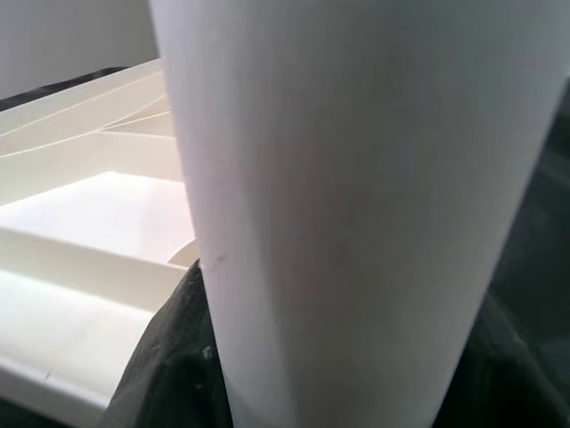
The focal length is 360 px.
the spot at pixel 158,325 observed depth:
6.6 cm
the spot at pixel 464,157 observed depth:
5.0 cm
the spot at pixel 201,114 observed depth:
5.4 cm
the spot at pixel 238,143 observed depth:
5.2 cm
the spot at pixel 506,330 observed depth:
6.1 cm
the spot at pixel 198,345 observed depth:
6.0 cm
